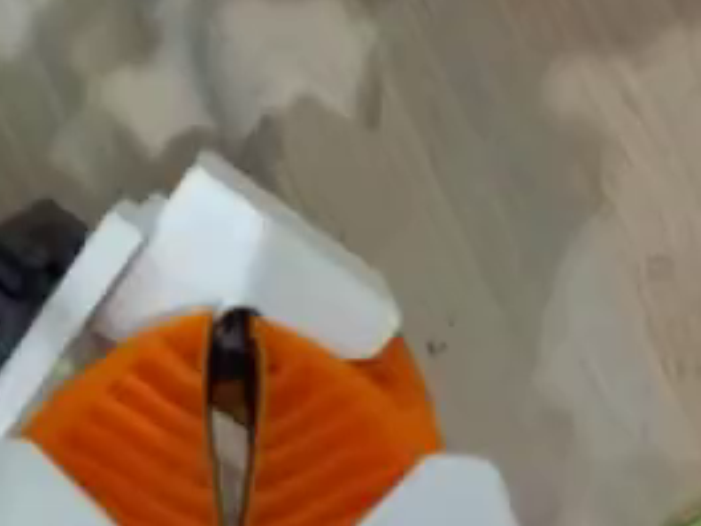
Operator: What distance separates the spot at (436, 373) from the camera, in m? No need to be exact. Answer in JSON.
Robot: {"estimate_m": 0.39}
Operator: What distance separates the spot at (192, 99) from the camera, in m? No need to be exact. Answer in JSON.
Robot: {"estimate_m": 0.37}
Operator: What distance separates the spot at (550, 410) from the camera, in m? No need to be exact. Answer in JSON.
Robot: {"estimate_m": 0.39}
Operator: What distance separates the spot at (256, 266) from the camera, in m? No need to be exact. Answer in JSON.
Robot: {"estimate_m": 0.20}
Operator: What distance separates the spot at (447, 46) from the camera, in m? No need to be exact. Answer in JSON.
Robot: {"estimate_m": 0.36}
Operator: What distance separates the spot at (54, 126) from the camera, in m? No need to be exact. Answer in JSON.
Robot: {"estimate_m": 0.37}
